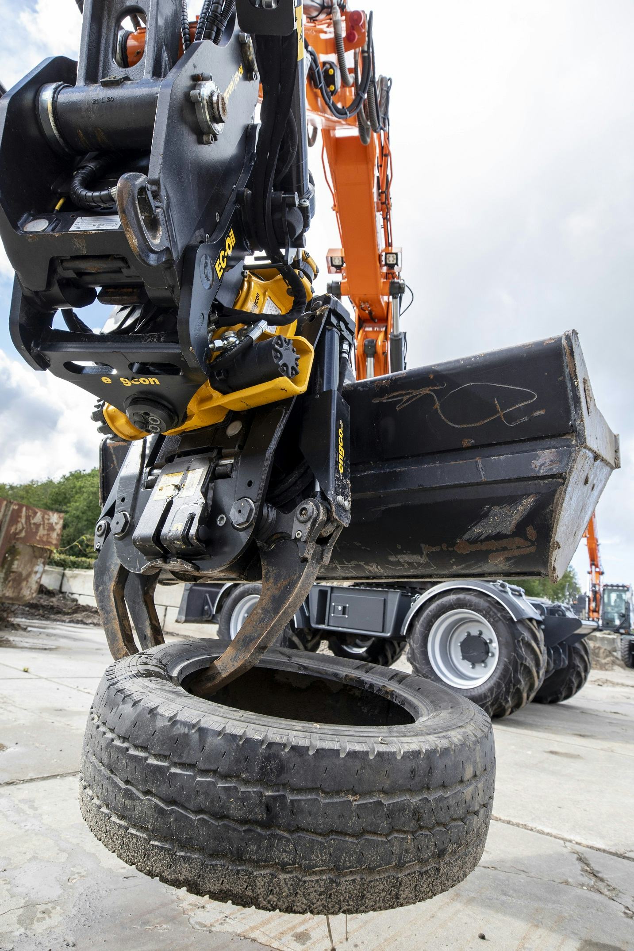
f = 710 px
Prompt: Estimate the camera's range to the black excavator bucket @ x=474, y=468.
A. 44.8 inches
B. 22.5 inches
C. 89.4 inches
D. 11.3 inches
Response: C

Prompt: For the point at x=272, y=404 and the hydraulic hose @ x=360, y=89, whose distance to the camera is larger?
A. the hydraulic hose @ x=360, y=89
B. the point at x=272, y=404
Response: A

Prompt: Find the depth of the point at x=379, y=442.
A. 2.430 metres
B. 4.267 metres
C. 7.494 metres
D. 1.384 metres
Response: A

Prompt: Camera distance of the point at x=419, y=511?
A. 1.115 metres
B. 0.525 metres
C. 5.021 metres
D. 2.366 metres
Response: D

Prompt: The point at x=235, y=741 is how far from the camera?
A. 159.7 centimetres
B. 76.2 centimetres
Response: A

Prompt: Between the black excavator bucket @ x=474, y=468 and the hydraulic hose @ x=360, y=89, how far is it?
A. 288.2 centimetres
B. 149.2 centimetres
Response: A

